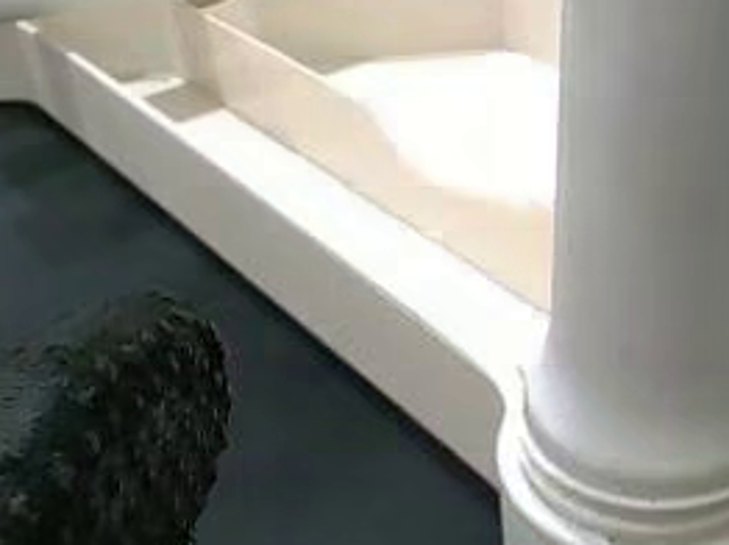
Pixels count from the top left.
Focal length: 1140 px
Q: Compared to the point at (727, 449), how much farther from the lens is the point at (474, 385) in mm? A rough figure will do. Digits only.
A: 47
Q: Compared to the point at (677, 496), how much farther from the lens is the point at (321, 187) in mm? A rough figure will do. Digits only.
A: 156
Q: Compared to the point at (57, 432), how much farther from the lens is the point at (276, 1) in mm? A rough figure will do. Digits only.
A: 300
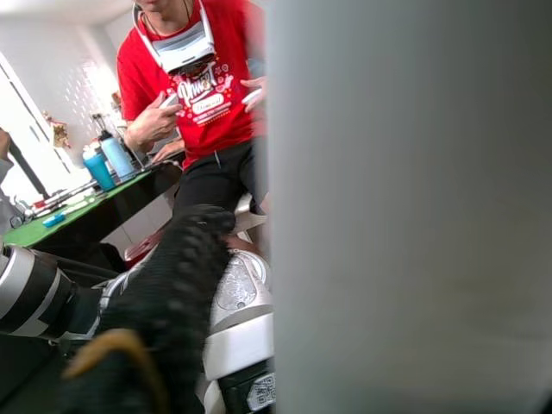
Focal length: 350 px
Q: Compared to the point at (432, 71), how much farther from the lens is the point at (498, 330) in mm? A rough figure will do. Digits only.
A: 25
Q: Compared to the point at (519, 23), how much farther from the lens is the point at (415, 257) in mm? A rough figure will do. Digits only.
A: 25
